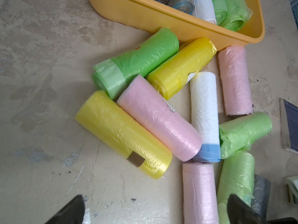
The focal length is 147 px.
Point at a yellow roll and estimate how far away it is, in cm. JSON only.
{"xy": [123, 135], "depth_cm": 17.4}
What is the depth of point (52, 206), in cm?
17.0
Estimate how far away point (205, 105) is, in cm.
24.7
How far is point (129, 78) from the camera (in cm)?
19.9
